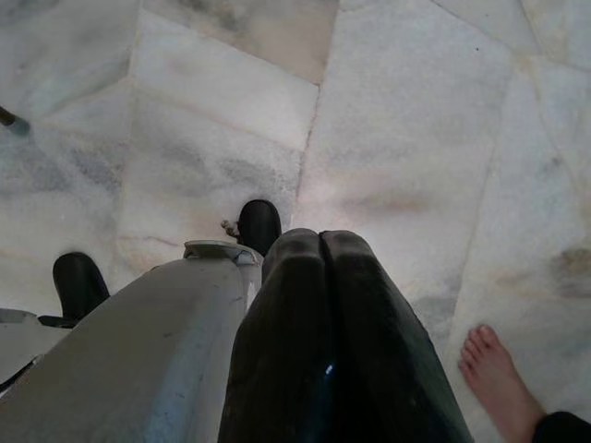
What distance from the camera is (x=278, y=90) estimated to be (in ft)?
2.043

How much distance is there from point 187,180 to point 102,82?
0.679 feet

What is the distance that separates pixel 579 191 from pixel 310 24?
22.38 inches

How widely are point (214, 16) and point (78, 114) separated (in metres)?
0.273

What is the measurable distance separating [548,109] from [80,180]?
0.819 m

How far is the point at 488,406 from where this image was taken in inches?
25.85

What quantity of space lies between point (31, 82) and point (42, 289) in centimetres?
33.6

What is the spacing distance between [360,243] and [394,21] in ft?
2.170

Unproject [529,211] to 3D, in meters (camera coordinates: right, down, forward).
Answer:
(0.427, -0.011, 0.676)

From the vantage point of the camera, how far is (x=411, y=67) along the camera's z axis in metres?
0.640

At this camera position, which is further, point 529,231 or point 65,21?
point 529,231

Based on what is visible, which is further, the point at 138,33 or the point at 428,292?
the point at 428,292

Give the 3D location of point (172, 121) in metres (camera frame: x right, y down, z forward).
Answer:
(-0.201, -0.158, 0.615)

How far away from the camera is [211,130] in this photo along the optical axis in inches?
24.39

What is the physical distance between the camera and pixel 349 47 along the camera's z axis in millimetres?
628

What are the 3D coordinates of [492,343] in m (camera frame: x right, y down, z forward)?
(0.358, 0.227, 0.672)

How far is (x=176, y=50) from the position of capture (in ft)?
1.997

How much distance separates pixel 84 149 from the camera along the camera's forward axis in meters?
0.609

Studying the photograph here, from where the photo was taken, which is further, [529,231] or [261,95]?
[529,231]

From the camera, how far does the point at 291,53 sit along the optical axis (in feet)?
2.036

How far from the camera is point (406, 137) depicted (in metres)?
0.647
